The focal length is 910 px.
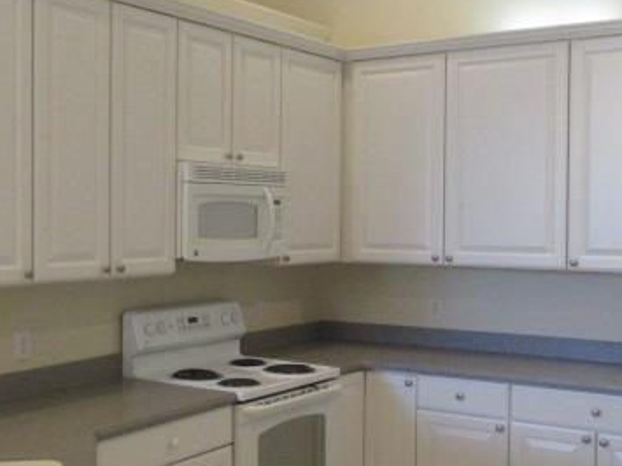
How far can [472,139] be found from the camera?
4241mm

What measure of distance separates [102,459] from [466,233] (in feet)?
6.93

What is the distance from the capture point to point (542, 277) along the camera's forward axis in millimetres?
4380

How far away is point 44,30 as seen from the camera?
2.97 m

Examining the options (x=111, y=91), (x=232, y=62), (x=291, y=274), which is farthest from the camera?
(x=291, y=274)

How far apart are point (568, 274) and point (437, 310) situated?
0.69m

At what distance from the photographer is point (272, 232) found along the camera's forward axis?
3.98 meters

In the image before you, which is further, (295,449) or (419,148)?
(419,148)

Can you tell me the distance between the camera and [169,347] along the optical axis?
382 cm

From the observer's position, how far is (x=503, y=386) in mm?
3901

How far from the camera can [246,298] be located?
4.49 meters

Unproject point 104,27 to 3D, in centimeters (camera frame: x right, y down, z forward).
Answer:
(-73, -72, 320)

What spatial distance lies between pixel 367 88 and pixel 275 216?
93 centimetres

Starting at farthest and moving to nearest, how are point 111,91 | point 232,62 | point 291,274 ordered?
1. point 291,274
2. point 232,62
3. point 111,91

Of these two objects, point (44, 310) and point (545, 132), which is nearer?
point (44, 310)

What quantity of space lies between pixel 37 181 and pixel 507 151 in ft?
7.02

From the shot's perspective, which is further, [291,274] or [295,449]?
[291,274]

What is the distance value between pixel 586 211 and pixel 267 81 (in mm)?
1482

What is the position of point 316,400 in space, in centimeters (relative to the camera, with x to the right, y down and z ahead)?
(2, 69, 379)

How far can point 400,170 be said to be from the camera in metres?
4.44

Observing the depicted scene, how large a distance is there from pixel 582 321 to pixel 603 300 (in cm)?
14

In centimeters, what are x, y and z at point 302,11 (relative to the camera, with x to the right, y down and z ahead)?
(-5, -120, 497)

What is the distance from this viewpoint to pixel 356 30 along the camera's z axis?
15.9ft
